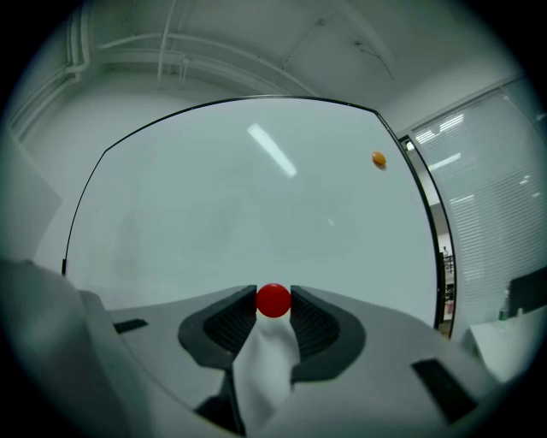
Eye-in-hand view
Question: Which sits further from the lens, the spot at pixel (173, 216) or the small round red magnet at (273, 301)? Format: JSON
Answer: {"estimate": "spot at pixel (173, 216)"}

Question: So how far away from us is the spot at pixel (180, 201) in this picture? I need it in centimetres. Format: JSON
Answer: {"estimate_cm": 17.1}

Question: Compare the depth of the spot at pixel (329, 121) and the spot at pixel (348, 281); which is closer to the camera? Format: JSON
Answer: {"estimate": "spot at pixel (348, 281)"}

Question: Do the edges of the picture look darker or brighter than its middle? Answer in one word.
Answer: Darker

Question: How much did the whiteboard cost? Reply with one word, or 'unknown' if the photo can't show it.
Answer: Unknown

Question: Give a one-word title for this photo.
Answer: Whiteboard

